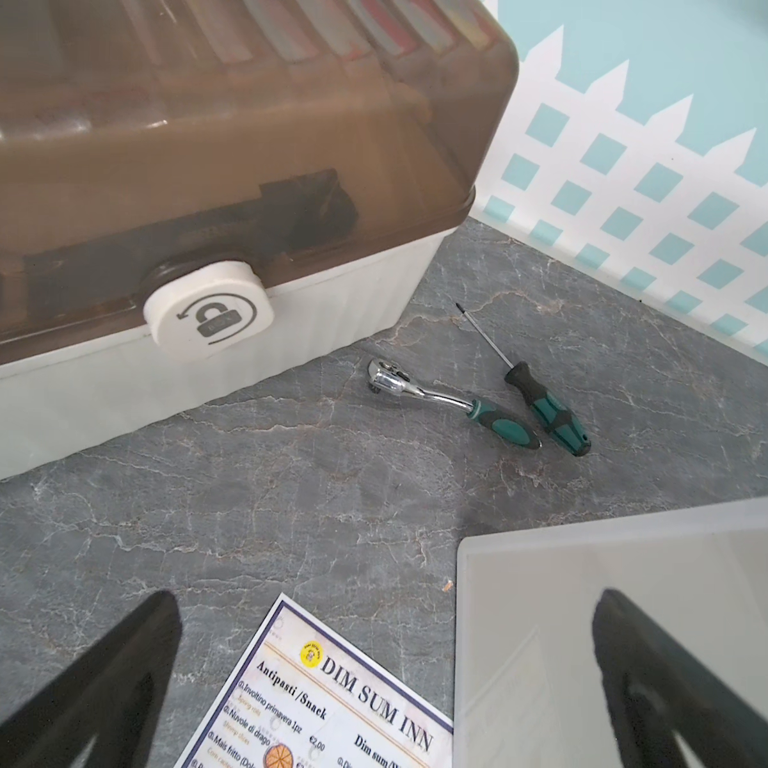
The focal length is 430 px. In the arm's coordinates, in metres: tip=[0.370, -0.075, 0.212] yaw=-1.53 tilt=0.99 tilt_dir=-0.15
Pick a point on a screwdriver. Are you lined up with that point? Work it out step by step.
Screwdriver: at (557, 420)
Spot straight below the gripper: (294, 619)
Gap right in the picture ≈ 0.199 m
Gap up in the picture ≈ 0.134 m
Picture right, in the arm's axes = (cos(yaw), sin(yaw)) = (cos(-1.53), sin(-1.53)) = (0.041, -0.999)
Picture up, in the arm's axes = (-sin(yaw), cos(yaw)) = (0.999, 0.041)
Move = gap right × picture right + gap up × picture up = 0.199 × (0.041, -0.999) + 0.134 × (0.999, 0.041) = (0.142, -0.193) m
New position = tip + move = (0.370, -0.075) + (0.142, -0.193) = (0.512, -0.268) m
Length of the move = √(0.142² + (-0.193)²) = 0.240 m
Lined up (within 0.02 m)? 0.240 ≥ 0.02, so no
